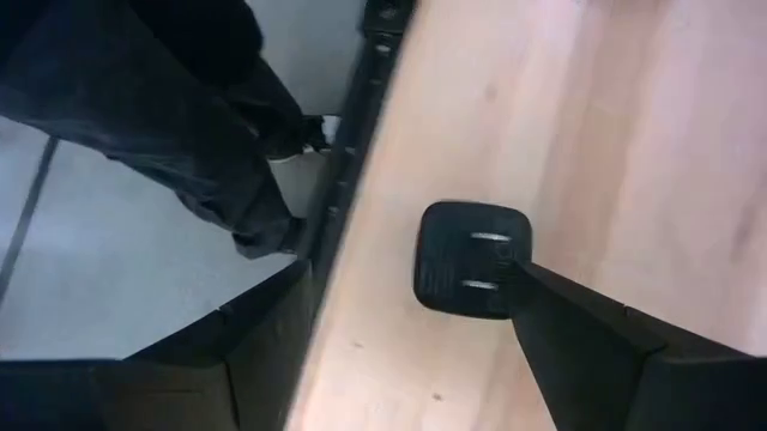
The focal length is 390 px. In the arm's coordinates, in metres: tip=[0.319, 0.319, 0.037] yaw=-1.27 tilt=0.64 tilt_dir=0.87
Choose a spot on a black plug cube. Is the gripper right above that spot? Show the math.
Black plug cube: pixel (471, 259)
Going straight down, the gripper lands at: (425, 281)
Error right in the picture: about 0.013 m
Error up in the picture: about 0.007 m
Picture right, in the arm's axes = (cos(yaw), sin(yaw)) = (cos(-1.27), sin(-1.27)) = (0.296, -0.955)
Picture up, in the arm's axes = (-sin(yaw), cos(yaw)) = (0.955, 0.296)
Move = error right * picture right + error up * picture up = 0.013 * (0.296, -0.955) + 0.007 * (0.955, 0.296) = (0.011, -0.010) m
Goal = tip + move = (0.319, 0.319) + (0.011, -0.010) = (0.330, 0.309) m
Length of the move = sqrt(0.011^2 + (-0.010)^2) = 0.015 m
Lined up (within 0.02 m)? 0.015 < 0.02, so yes
